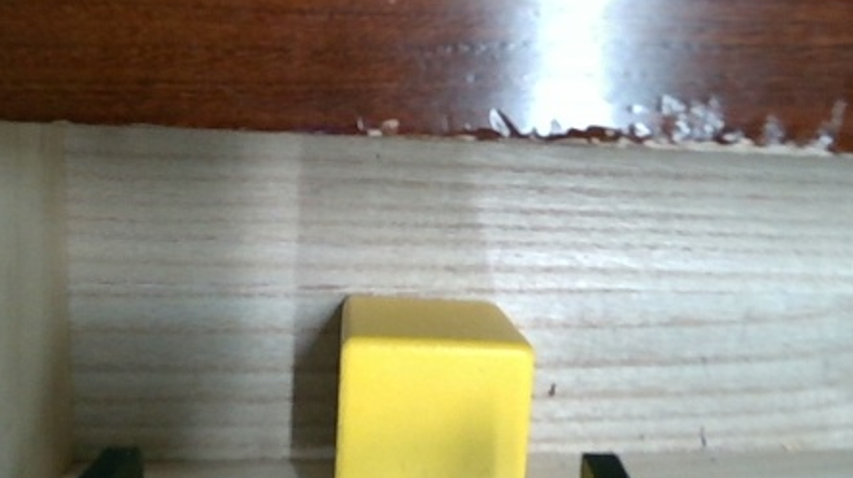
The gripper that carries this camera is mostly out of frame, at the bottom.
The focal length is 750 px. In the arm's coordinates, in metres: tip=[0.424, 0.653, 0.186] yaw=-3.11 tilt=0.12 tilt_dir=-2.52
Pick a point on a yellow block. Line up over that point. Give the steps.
Yellow block: at (437, 371)
Going straight down, the gripper lands at: (365, 436)
Gap right in the picture: about 0.018 m
Gap up in the picture: about 0.016 m
Picture right, in the arm's axes = (cos(yaw), sin(yaw)) = (cos(-3.11), sin(-3.11)) = (-1.000, -0.032)
Picture up, in the arm's axes = (-sin(yaw), cos(yaw)) = (0.032, -1.000)
Move = gap right * picture right + gap up * picture up = 0.018 * (-1.000, -0.032) + 0.016 * (0.032, -1.000) = (-0.017, -0.017) m
New position = tip + move = (0.424, 0.653) + (-0.017, -0.017) = (0.407, 0.636) m
Distance to move = sqrt((-0.017)^2 + (-0.017)^2) = 0.024 m
Already lined up (within 0.02 m)? 0.024 >= 0.02, so no
